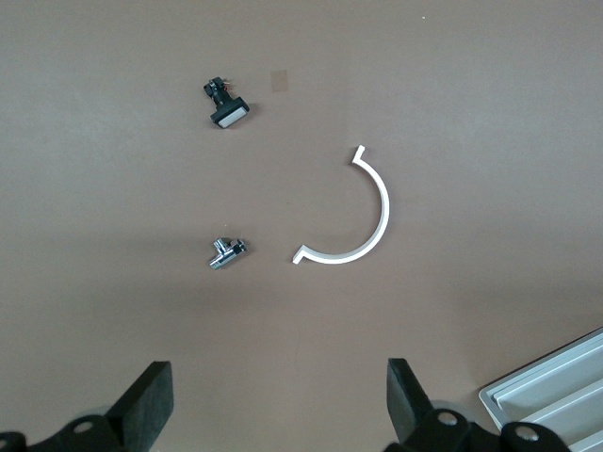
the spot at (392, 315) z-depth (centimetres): 56.5
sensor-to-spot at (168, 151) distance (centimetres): 53.6
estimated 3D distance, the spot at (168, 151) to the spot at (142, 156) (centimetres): 4.0
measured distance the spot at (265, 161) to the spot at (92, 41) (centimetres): 29.7
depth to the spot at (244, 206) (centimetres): 54.5
